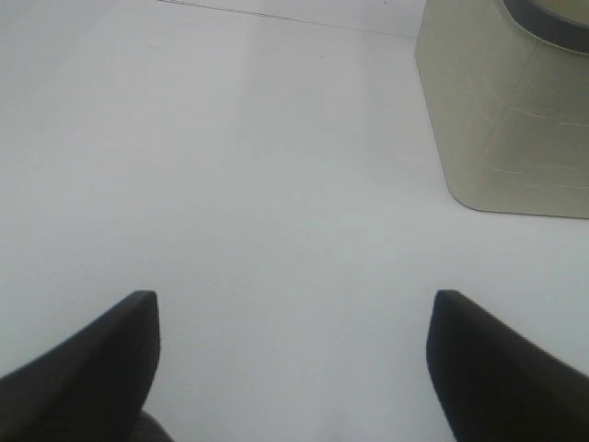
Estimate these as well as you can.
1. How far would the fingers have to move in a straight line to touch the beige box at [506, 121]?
My estimate: 32.8 centimeters.
